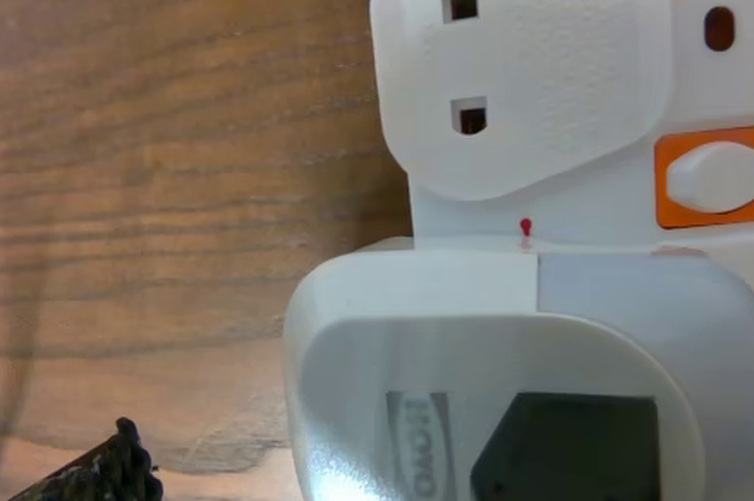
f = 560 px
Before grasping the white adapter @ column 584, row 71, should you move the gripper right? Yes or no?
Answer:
Yes.
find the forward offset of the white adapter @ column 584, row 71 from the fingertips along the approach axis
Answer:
Something like 20mm.
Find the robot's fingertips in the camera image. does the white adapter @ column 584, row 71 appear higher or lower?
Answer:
The white adapter @ column 584, row 71 is higher in the camera image.
